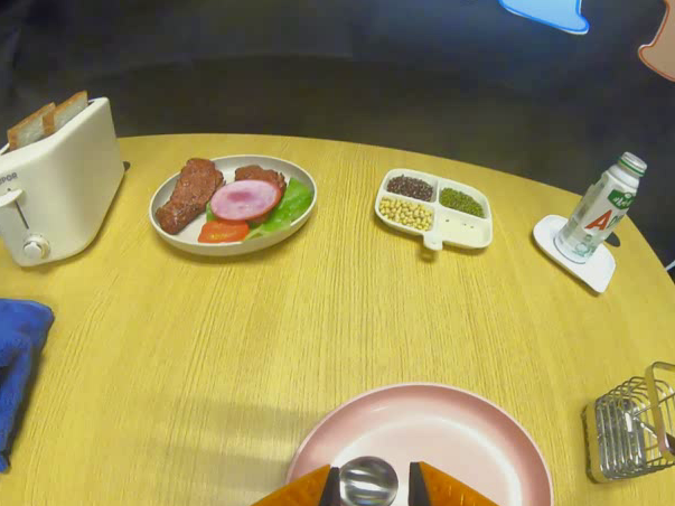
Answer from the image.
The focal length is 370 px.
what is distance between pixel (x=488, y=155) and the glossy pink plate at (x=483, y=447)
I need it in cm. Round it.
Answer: 59
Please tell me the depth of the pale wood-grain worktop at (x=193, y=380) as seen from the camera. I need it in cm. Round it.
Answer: 26
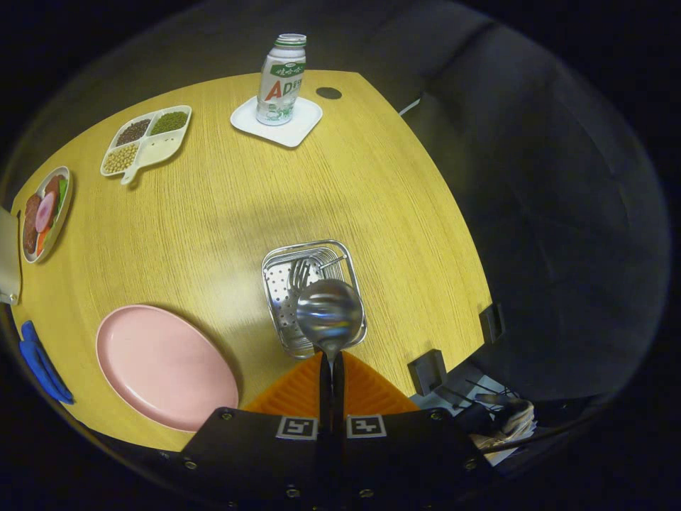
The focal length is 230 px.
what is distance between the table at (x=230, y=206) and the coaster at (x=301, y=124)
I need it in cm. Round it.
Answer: 21
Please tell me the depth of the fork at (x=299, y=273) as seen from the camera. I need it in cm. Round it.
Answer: 27
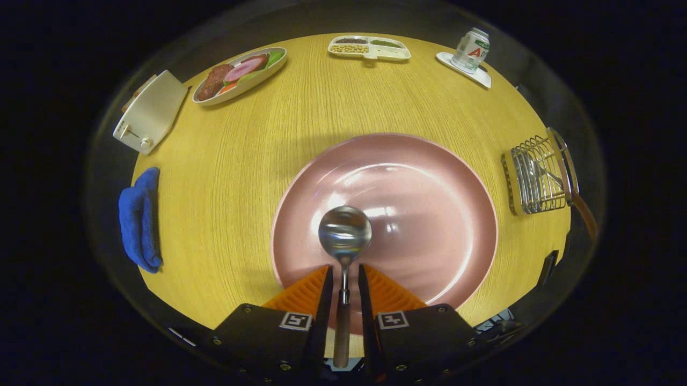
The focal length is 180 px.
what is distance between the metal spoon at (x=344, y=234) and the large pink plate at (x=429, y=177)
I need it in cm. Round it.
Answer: 10
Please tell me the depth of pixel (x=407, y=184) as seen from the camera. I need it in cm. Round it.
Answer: 15
